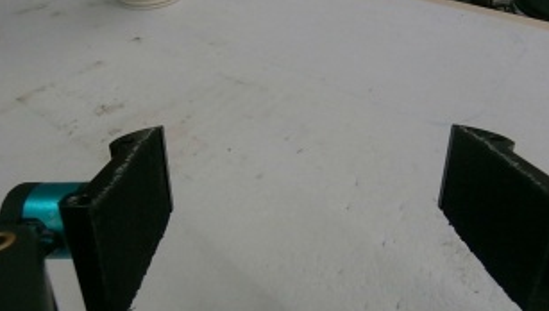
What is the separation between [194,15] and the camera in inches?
16.11

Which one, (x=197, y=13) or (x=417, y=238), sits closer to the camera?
(x=417, y=238)

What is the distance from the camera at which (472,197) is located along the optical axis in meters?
0.10

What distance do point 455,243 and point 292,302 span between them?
3.38 inches

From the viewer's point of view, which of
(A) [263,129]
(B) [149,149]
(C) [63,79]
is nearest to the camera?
(B) [149,149]

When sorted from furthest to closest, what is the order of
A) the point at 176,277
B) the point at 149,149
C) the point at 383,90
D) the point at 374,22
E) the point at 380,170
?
the point at 374,22 > the point at 383,90 > the point at 380,170 > the point at 176,277 > the point at 149,149

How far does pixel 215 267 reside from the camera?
0.18m

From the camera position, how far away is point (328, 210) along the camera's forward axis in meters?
0.21

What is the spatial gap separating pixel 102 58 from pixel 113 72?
3.2cm

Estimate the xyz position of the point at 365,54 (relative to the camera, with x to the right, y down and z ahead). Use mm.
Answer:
(78, -86, 334)

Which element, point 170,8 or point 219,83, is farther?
point 170,8

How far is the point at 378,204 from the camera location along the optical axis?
0.21 m

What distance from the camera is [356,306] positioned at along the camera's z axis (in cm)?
16.6

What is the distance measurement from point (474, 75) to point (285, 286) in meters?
0.23

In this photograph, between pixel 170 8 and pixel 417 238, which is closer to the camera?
pixel 417 238

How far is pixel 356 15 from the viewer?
39.5 centimetres

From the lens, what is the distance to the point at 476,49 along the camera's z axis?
0.33m

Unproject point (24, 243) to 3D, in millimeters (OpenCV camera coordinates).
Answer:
(-43, 15, 66)

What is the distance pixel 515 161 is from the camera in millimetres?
88

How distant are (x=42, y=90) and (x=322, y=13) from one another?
26.8 cm

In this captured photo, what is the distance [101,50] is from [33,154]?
14.2cm

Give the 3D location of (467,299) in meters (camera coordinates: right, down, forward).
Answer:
(0.085, 0.063, 0.167)

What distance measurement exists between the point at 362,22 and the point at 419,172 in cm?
21.0
